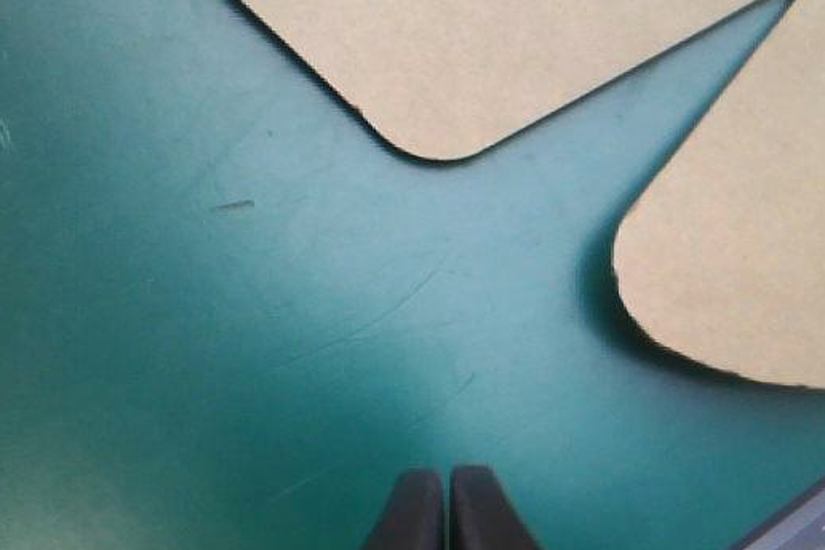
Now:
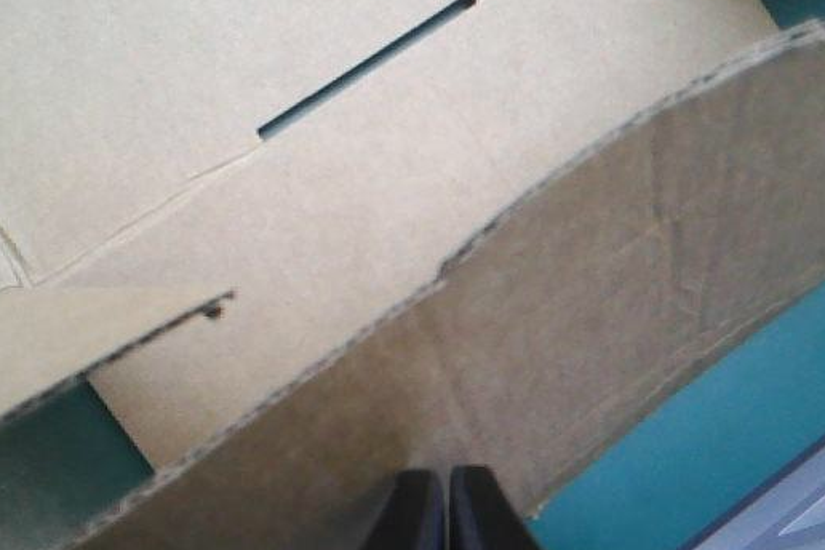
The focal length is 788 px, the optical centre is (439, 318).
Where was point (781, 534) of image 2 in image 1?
[824, 529]
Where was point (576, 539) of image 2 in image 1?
[620, 537]
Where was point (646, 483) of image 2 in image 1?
[693, 480]
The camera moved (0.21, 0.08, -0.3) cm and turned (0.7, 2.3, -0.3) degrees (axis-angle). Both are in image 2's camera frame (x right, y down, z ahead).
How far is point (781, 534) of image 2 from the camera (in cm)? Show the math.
Same point in image 1: (824, 529)
Lens distortion: small
Corrected for the turn = (824, 529) rotated by (-0.7, -2.3, 0.3) degrees = (786, 537)
Shift in x = 786 - 781 = 5 px, too small to triangulate
Depth ≈ 46.7 cm
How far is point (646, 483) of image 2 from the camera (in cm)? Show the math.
Same point in image 1: (693, 480)
Lens distortion: small
Corrected for the turn = (693, 480) rotated by (-0.7, -2.3, 0.3) degrees = (658, 489)
Shift in x = 658 - 646 = 12 px
Pixels from centre = 658 - 439 = 219 px
Depth = (focal length × move right - pixels from centre × move ahead) / shift = (788 × 0.21 - 219 × (-0.3)) / 12 = (165.48 - (-65.7)) / 12 = 231.18 / 12 = 19.3 cm
